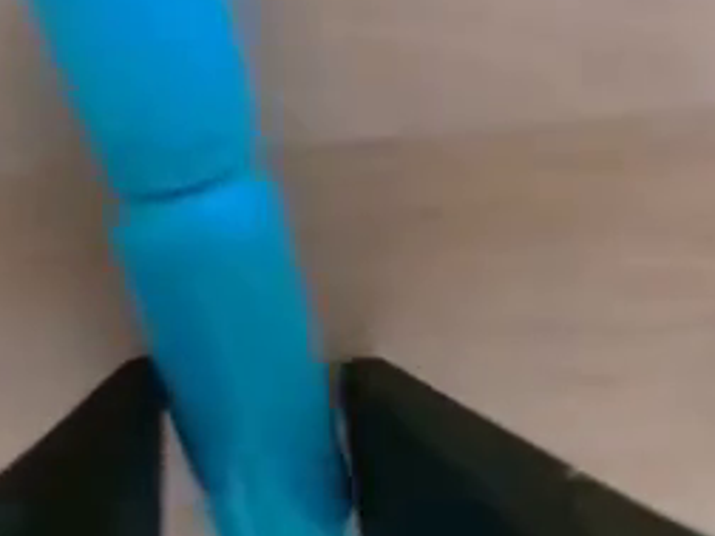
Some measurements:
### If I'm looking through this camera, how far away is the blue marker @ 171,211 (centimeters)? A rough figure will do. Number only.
9

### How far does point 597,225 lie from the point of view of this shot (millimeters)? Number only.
112

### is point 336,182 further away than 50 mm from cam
yes

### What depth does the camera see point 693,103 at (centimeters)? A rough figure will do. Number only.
11

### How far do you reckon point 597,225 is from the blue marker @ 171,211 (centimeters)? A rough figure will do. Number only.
5

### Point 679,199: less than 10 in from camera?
yes

